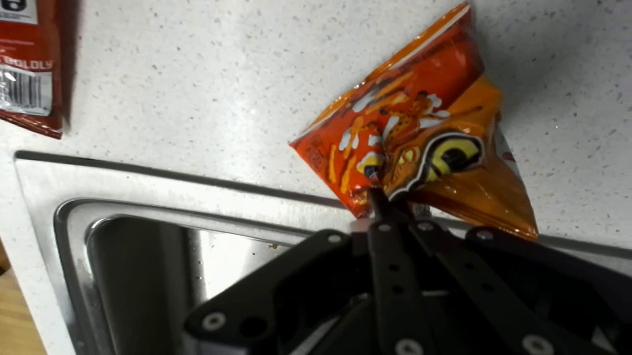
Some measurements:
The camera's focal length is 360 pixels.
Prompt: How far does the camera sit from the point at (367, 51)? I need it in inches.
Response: 8.0

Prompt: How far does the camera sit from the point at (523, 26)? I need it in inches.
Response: 7.3

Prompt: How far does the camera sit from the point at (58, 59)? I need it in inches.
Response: 8.7

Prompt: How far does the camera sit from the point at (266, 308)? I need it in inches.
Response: 3.5

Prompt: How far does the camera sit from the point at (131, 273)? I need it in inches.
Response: 15.2

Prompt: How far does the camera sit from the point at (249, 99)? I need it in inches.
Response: 8.9

